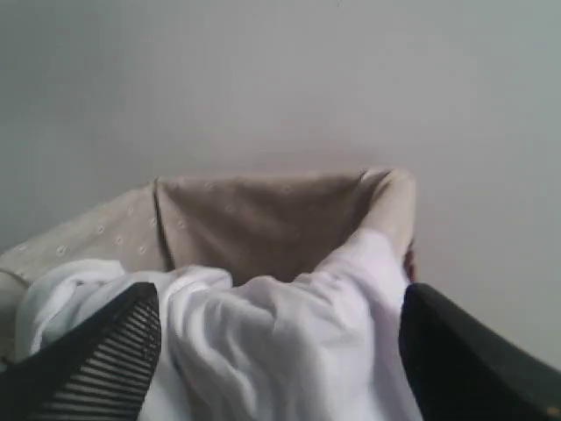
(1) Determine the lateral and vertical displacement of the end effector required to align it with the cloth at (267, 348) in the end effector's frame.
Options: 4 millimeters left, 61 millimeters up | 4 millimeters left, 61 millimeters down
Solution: 4 millimeters left, 61 millimeters down
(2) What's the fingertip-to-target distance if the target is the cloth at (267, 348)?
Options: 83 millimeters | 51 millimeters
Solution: 83 millimeters
